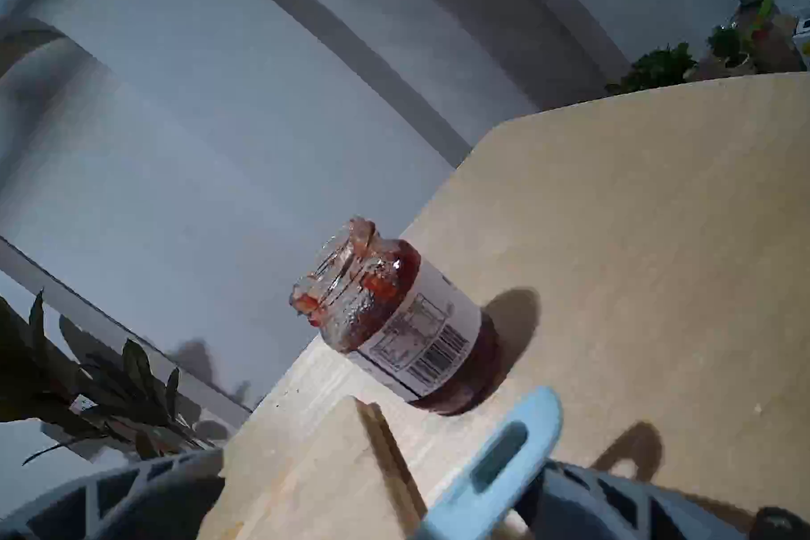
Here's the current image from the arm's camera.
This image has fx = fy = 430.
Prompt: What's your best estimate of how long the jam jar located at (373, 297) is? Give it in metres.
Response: 0.097 m.

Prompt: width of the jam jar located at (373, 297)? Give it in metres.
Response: 0.052 m.

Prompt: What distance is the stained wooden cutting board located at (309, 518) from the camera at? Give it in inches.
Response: 8.3 in.

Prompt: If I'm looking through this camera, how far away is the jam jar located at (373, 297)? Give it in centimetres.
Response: 17.2 cm.

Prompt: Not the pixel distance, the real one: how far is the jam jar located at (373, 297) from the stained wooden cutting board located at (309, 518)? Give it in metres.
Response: 0.118 m.

